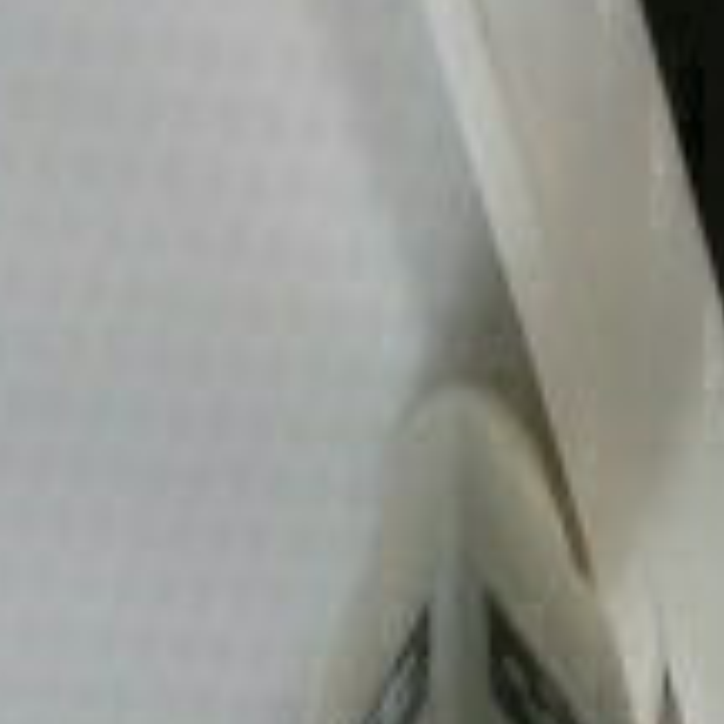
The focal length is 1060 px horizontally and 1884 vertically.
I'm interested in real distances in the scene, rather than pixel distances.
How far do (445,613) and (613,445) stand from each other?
0.187 ft

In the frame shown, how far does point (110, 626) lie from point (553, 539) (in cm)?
7.9

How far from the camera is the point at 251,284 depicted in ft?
0.584

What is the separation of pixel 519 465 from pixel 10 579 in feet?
0.287

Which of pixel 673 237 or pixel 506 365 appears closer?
pixel 673 237

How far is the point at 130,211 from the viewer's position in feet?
0.586

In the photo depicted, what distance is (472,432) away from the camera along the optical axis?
15.0 cm

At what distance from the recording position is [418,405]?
0.577ft

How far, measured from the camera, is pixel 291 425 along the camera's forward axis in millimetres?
180

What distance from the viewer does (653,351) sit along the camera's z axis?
0.487ft

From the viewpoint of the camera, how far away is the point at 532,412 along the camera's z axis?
0.569 ft

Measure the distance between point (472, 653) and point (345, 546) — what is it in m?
0.088

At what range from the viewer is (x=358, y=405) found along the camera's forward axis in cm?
17.8

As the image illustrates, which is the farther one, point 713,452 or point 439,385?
point 439,385

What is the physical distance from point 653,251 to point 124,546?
9.3cm

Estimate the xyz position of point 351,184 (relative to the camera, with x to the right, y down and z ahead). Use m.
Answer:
(-0.001, -0.016, 0.175)

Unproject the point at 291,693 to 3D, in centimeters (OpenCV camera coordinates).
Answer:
(-1.2, 3.2, 18.4)

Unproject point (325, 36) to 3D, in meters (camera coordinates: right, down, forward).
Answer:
(-0.006, -0.029, 0.173)

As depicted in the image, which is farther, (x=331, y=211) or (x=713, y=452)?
(x=331, y=211)

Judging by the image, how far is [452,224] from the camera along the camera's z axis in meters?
0.174

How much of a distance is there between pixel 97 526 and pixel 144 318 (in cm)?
2.2
